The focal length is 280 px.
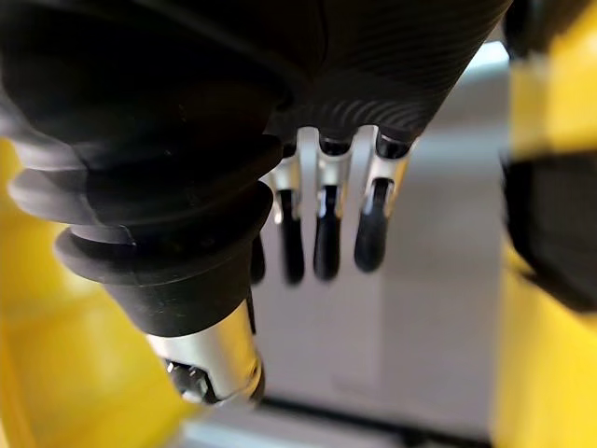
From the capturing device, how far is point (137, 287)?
2.45 inches

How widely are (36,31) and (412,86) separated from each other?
74 mm

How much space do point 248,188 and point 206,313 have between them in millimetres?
34

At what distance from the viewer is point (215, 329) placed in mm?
77

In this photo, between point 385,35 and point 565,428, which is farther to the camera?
point 565,428

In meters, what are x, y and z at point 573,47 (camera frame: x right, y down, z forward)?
(0.249, -0.167, 0.240)

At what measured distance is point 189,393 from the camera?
0.089m

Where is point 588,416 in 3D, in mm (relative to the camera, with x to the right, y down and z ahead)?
(226, 138, 206)

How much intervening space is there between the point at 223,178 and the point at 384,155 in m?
0.086

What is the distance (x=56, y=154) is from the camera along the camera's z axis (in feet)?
0.156

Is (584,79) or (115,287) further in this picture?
(584,79)

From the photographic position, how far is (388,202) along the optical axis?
0.144 meters

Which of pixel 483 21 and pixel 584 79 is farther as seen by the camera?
pixel 584 79

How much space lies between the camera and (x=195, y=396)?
8.8 centimetres

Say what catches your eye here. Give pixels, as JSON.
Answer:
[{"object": "dark housing", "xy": [550, 225]}]

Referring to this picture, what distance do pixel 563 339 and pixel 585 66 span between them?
236 millimetres

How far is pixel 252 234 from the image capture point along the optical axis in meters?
0.063

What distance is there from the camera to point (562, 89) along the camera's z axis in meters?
0.267
